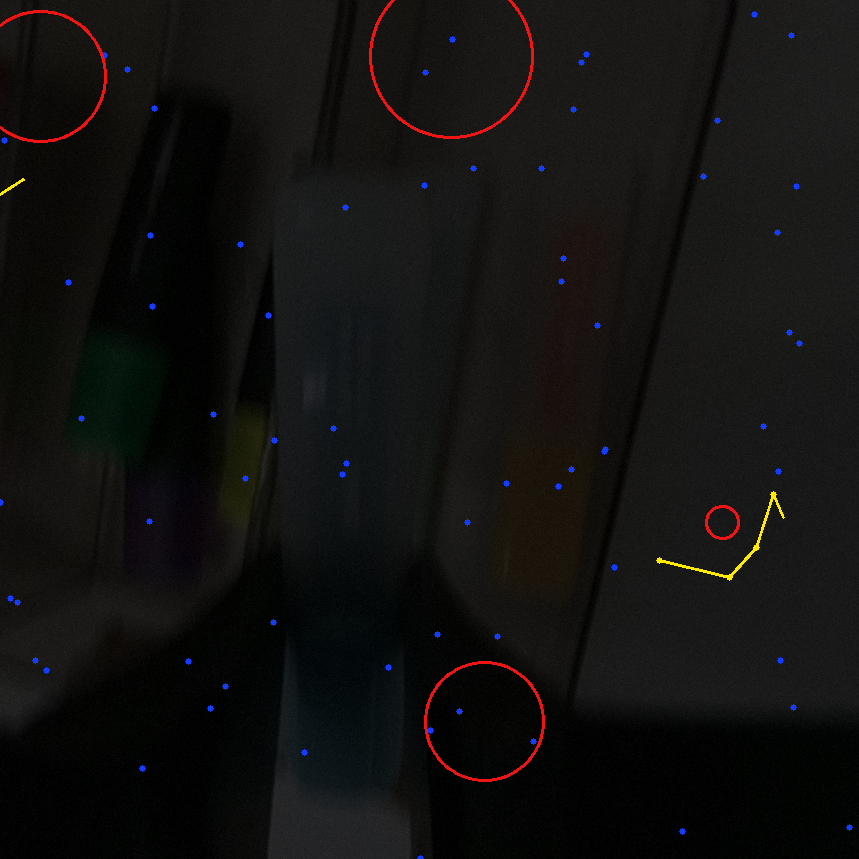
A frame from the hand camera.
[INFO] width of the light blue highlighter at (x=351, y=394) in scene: 0.9 inches
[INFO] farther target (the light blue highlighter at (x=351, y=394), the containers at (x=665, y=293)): The containers
